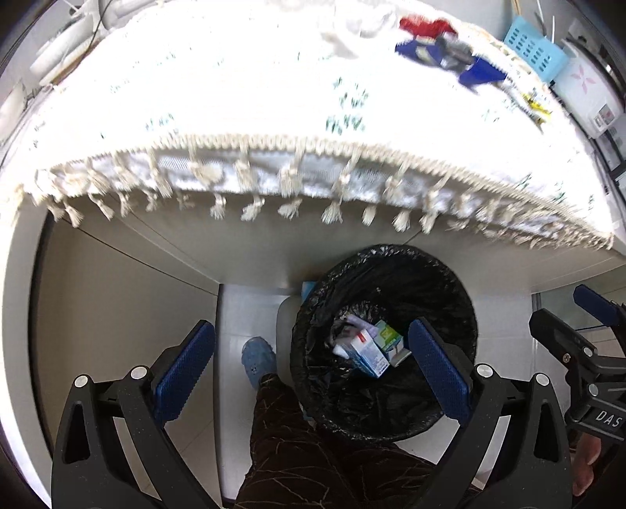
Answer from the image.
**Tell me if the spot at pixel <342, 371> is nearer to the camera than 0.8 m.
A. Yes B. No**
A

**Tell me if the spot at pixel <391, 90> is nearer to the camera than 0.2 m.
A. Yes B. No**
A

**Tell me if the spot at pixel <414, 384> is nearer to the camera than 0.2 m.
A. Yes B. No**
B

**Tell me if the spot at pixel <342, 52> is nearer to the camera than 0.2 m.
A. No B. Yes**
B

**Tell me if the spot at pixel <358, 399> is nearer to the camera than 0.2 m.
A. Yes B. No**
B

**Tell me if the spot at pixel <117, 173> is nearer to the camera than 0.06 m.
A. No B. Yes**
A

